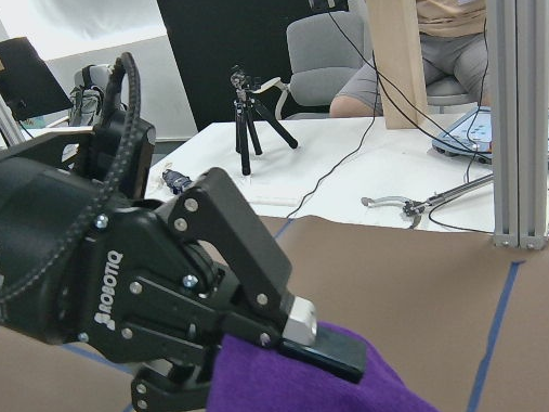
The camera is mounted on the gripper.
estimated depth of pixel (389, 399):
0.6 ft
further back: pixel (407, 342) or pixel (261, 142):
pixel (261, 142)
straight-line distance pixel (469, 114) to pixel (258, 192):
1.9 ft
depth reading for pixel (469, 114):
4.3 ft
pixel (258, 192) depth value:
4.3 ft
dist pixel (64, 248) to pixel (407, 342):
1.7 ft
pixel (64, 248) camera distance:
0.7 ft
